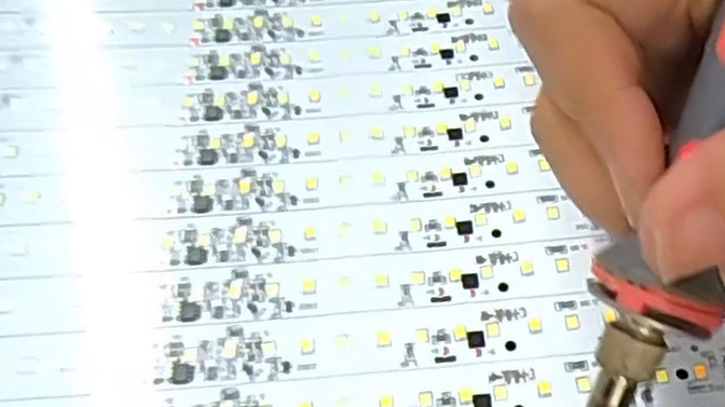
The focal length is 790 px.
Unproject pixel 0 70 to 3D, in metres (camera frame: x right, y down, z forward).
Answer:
(-0.115, -0.043, 0.273)

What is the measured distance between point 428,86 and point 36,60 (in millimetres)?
129

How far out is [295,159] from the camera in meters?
0.247

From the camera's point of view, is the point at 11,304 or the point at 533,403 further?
the point at 11,304

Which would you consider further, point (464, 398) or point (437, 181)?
point (437, 181)

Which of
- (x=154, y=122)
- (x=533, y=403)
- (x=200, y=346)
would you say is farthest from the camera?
(x=154, y=122)

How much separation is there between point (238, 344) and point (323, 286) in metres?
0.026

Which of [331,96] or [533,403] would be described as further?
[331,96]

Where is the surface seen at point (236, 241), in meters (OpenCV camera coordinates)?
(-0.035, 0.011, 0.232)

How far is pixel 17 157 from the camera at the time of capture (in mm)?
255

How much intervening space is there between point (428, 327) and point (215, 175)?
0.082 m

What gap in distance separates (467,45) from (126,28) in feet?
0.382

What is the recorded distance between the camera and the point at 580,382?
0.197 m

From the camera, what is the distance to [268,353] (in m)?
0.213

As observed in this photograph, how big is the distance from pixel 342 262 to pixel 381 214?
1.9 cm

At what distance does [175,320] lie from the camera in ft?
0.725

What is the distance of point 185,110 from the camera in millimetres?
261

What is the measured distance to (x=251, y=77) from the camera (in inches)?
10.50

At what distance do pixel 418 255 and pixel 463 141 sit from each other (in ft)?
0.137

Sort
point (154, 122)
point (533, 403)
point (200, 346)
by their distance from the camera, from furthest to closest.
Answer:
1. point (154, 122)
2. point (200, 346)
3. point (533, 403)

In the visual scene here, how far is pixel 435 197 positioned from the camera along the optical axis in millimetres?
234

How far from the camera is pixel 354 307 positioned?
8.52 inches

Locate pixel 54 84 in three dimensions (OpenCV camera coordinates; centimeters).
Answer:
(-9.7, -3.8, 26.9)
